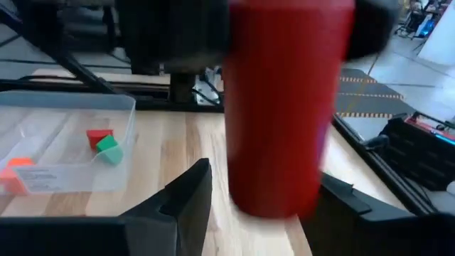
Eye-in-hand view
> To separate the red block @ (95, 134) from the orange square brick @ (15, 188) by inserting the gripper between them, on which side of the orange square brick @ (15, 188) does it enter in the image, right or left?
right
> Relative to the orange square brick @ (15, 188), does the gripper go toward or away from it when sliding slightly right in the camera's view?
away from
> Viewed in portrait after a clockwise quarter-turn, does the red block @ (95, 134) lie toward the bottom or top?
top
